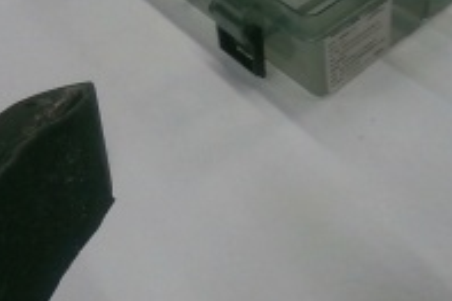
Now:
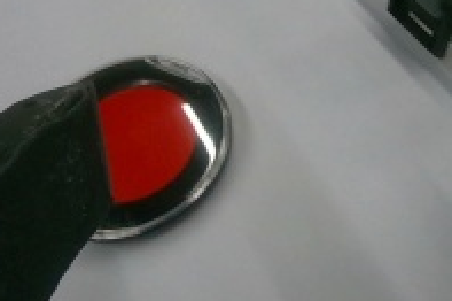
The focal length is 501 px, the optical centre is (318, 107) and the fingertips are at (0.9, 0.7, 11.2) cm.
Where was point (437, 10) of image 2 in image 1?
[242, 38]
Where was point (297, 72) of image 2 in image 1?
[147, 108]
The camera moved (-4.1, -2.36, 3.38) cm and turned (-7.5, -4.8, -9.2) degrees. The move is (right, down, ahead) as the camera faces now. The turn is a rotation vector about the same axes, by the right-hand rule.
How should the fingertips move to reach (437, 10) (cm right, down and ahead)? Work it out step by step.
Same point in image 1: (242, 38)
Lens distortion: small
With the camera's turn undone = (242, 38) rotated by (7.5, 4.8, 9.2) degrees = (300, -38)
Parallax in x = 300 - 437 = -137 px
Pixels from centre = 300 - 318 = -18 px
Depth = (focal length · move right - pixels from centre · move ahead) / parallax = (501 · (-4.1) - (-18) · 3.38) / (-137) = (-2054.1 - (-60.84)) / (-137) = -1993.26 / (-137) = 14.5 cm
Right of the camera = (x - centre x) · depth / focal length = (437 - 318) · 14.5 / 501 = 3.4 cm
Down from the camera = (y - centre y) · depth / focal length = (10 - 107) · 14.5 / 501 = -2.8 cm
From the fingertips = (right, down, depth) - fingertips = (3.4, -2.8, 14.5) - (0.9, 0.7, 11.2) = (2.5, -3.5, 3.3) cm
Between the fingers? no
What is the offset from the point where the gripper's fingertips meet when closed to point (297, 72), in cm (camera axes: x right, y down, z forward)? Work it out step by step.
Same point in image 1: (147, 108)
Lens distortion: small
With the camera's turn undone = (147, 108) rotated by (7.5, 4.8, 9.2) degrees = (198, 19)
Parallax in x = 198 - 297 = -99 px
Pixels from centre = 198 - 318 = -120 px
Depth = (focal length · move right - pixels from centre · move ahead) / parallax = (501 · (-4.1) - (-120) · 3.38) / (-99) = (-2054.1 - (-405.6)) / (-99) = -1648.5 / (-99) = 16.7 cm
Right of the camera = (x - centre x) · depth / focal length = (297 - 318) · 16.7 / 501 = -0.7 cm
Down from the camera = (y - centre y) · depth / focal length = (72 - 107) · 16.7 / 501 = -1.2 cm
From the fingertips = (right, down, depth) - fingertips = (-0.7, -1.2, 16.7) - (0.9, 0.7, 11.2) = (-1.6, -1.9, 5.5) cm
Between the fingers? no
